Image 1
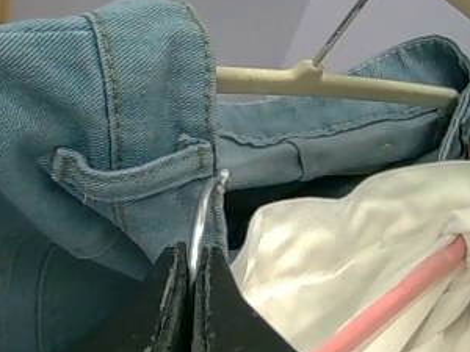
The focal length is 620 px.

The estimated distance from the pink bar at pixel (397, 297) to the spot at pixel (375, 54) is 795 millimetres.
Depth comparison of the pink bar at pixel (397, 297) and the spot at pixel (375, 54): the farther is the spot at pixel (375, 54).
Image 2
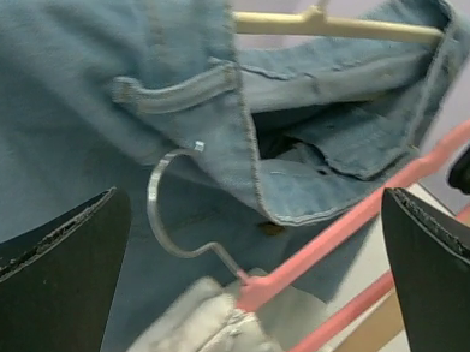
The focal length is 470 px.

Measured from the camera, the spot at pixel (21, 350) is 92 millimetres away.
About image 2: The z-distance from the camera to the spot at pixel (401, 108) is 311 millimetres.
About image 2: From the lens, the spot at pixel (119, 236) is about 145 millimetres away.
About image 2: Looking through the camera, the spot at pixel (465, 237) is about 97 millimetres away.
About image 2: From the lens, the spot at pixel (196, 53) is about 196 millimetres away.
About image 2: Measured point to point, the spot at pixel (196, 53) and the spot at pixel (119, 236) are 87 millimetres apart.
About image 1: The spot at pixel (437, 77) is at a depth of 335 millimetres.
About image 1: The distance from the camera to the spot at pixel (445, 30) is 874 millimetres.
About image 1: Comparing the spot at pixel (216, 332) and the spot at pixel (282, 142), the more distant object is the spot at pixel (282, 142).
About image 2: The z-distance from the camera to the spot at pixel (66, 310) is 110 millimetres.
